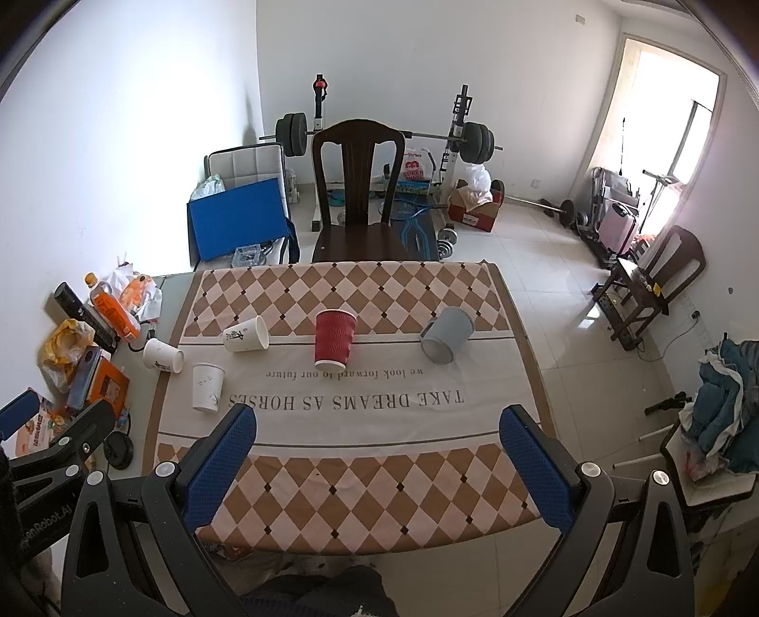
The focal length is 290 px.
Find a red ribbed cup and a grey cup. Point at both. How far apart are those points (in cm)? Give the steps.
Red ribbed cup: at (336, 326), depth ≈ 57.5 cm
Grey cup: at (449, 331), depth ≈ 58.4 cm
Offset across the image ≈ 22.8 cm
Depth offset = 58.4 - 57.5 = 0.9 cm
Straight-line distance = sqrt(offset across the image^2 + depth offset^2) = sqrt(22.8^2 + 0.9^2) = 22.8 cm
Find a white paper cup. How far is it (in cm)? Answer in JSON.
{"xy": [207, 376], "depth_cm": 50.2}
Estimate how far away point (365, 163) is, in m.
1.213
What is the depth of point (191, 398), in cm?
53.2
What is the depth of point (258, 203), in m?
1.171
